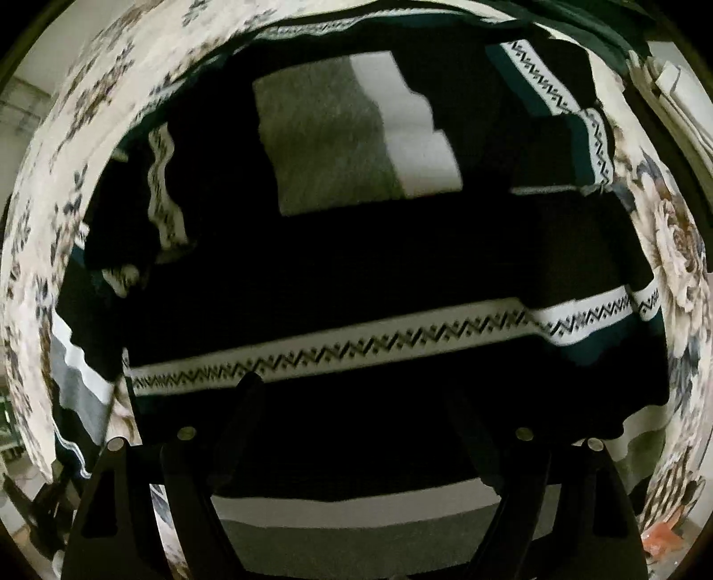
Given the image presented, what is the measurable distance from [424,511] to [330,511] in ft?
0.200

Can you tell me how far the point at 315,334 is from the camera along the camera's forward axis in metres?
0.142

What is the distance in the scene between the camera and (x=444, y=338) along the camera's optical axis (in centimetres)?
13.2

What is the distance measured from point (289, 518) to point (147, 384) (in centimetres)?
14.4

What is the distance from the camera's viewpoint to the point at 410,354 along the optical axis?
0.135 metres

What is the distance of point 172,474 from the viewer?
0.170 ft

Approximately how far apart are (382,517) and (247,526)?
114mm

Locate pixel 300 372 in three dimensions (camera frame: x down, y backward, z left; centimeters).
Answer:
(3.5, -14.3, 2.9)

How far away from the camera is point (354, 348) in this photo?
13.9cm

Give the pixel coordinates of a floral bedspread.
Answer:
[677, 249]

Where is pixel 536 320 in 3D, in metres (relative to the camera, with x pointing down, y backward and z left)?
(0.007, -0.120, -0.095)

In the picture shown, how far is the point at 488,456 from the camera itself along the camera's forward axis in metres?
0.070

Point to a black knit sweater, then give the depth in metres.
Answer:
(356,267), 0.140 metres

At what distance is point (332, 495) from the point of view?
13.7 centimetres

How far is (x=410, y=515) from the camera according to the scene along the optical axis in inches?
5.38
